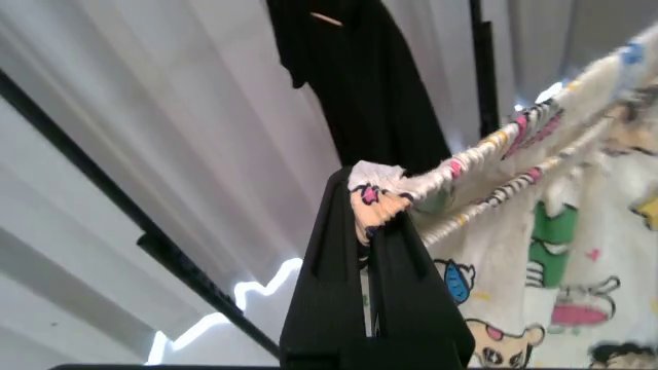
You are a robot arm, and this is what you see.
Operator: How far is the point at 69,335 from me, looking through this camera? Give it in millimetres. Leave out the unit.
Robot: 966
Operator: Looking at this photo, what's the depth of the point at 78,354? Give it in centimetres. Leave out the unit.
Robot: 100.0
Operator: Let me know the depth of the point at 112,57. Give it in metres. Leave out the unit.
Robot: 0.763
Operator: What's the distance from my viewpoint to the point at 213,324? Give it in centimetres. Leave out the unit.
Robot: 117.3
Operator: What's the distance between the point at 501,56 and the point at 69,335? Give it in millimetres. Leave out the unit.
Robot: 1660
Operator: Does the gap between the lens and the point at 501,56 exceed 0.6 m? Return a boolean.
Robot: true
